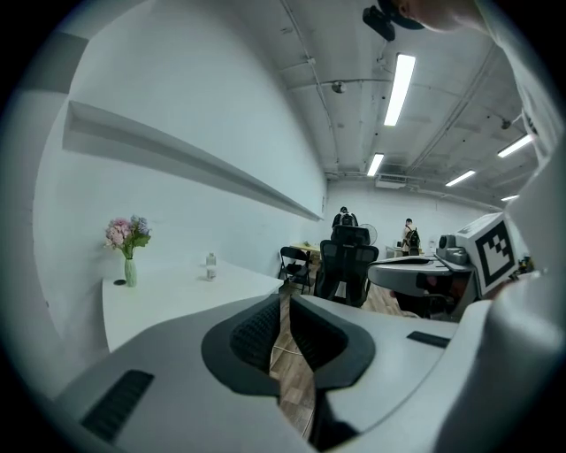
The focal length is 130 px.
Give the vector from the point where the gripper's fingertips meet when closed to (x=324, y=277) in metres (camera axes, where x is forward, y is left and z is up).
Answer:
(1.174, -0.384, -0.453)

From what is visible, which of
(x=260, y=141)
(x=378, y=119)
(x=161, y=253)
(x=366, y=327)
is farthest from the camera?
(x=378, y=119)

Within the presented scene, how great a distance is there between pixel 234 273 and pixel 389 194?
5209 mm

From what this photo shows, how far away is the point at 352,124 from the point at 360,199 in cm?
270.5

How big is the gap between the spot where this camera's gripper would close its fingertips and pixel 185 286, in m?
0.686

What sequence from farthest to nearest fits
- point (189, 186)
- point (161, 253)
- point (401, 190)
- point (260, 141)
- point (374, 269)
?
point (401, 190)
point (260, 141)
point (189, 186)
point (161, 253)
point (374, 269)

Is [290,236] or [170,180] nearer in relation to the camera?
[170,180]

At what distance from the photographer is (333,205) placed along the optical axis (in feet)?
15.277

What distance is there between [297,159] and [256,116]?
1057 millimetres

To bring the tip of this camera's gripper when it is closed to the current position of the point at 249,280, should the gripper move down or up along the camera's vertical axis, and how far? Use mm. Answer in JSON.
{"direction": "down", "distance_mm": 257}

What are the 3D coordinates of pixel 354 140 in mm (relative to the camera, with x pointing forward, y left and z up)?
(2660, -1639, 2086)

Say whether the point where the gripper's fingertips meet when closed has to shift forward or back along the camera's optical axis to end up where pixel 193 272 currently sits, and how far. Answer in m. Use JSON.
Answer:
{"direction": "forward", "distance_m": 0.583}

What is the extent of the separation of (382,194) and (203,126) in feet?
16.932

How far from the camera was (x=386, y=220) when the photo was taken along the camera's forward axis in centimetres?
388.8

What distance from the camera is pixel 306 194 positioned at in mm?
2497

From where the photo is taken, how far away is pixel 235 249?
1200 millimetres

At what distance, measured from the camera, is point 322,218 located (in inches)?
171.17

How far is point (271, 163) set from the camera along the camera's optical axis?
1.311 meters

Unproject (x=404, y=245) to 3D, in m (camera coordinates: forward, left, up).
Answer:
(2.885, -3.198, -0.485)

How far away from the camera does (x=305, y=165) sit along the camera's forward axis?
233.4 centimetres

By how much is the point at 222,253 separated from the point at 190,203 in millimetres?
481

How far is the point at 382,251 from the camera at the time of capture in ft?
12.608

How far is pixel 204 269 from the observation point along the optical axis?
77.1cm

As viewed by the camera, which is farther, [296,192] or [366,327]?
[296,192]

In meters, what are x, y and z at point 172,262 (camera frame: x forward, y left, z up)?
(0.671, 0.703, -0.216)

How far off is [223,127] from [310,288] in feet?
8.101
